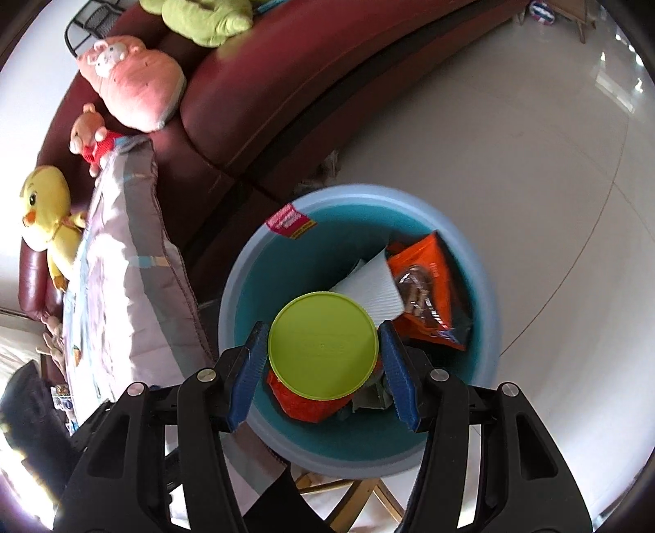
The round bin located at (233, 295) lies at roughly 8.9 in from the camera.
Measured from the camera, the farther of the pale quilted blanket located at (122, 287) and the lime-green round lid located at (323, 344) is the pale quilted blanket.
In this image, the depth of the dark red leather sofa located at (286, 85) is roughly 14.9 in.
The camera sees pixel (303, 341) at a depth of 4.6 in.
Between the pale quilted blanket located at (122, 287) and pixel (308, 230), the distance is 8.7 in.
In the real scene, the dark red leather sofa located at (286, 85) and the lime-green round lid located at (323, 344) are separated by 18.1 in, point to point.
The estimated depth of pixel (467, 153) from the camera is 21.6 in.
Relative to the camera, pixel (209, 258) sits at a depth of 24.3 in.
